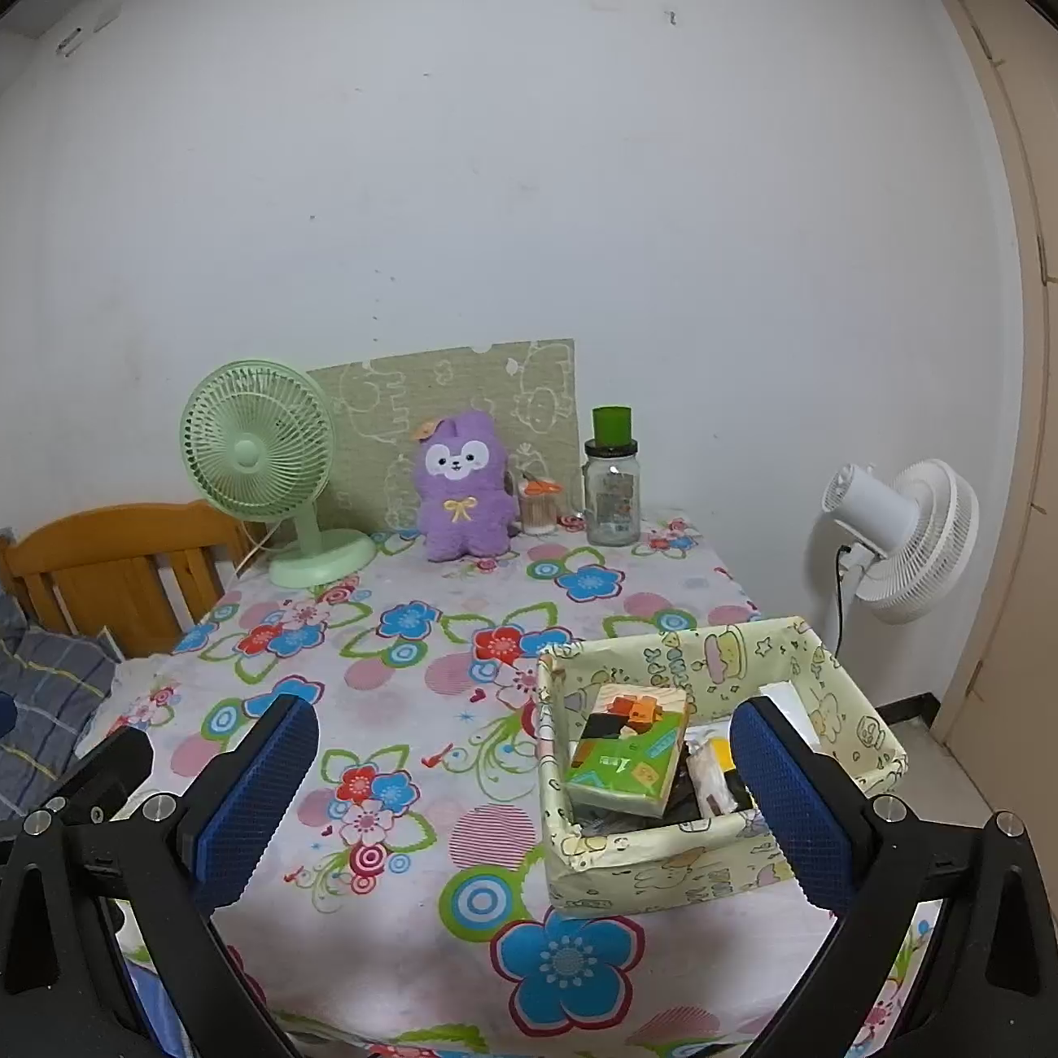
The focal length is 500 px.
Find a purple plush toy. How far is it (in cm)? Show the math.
Location: (465, 512)
Opposite edges: (416, 488), (504, 481)
Size in the image = sqrt((504 - 416)^2 + (488 - 481)^2) = 88 px
True size: about 12.5 cm
Depth = focal length * true size / size in the image = 500 * 12.5 / 88 = 71.0 cm
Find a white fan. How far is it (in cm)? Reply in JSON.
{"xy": [917, 526], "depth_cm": 60.3}
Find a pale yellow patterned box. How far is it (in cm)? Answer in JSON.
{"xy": [696, 861], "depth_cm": 19.6}
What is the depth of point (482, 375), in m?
0.725
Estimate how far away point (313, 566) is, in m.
0.677
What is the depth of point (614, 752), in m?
0.248
